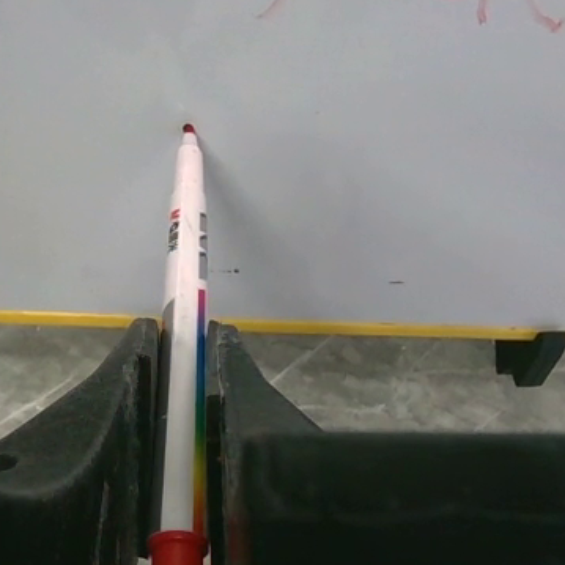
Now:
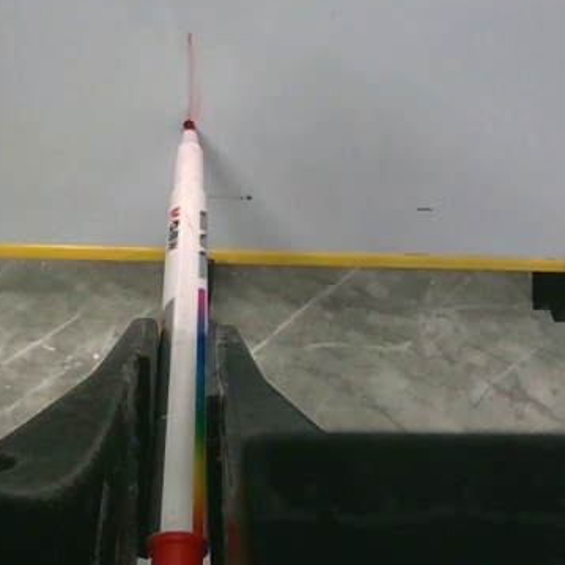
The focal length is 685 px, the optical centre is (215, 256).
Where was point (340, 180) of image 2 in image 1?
[320, 255]
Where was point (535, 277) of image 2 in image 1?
[498, 345]
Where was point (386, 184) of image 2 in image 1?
[361, 260]
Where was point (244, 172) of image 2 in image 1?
[232, 247]
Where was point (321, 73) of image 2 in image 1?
[305, 161]
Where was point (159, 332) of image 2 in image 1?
on the gripper
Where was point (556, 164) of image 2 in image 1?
[514, 243]
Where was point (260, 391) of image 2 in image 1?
on the gripper
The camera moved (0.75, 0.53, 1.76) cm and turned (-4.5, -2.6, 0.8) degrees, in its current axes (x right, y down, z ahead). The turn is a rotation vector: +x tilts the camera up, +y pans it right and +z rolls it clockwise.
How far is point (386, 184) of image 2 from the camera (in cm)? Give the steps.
In image 1: (361, 260)
Lens distortion: small
Without the rotation = (361, 260) rotated by (4.5, 2.6, -0.8) degrees = (394, 204)
Shift in y = 204 - 184 = 20 px
Pixels from centre = 204 - 256 = -52 px
Depth = (focal length × move down - pixels from centre × move ahead) / shift = (685 × 0.53 - (-52) × 1.76) / 20 = (363.05 - (-91.52)) / 20 = 454.57 / 20 = 22.7 cm
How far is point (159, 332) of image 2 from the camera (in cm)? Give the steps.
In image 1: it moves with the camera, so can't triangulate
Depth by eye ≈ 14.5 cm
